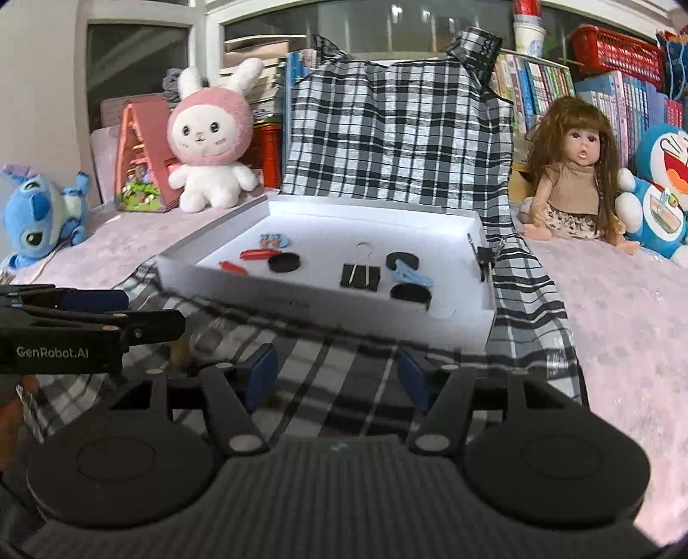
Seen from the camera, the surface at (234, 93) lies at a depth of 487 mm.
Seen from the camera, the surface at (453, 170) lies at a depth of 481 mm.
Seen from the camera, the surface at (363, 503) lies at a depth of 41 mm.
